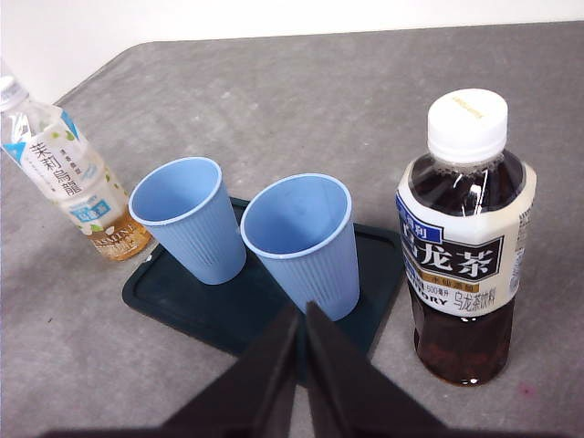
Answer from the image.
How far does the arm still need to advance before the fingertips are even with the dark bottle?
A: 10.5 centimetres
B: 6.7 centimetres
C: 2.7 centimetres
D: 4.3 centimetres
B

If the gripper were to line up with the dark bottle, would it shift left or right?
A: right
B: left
A

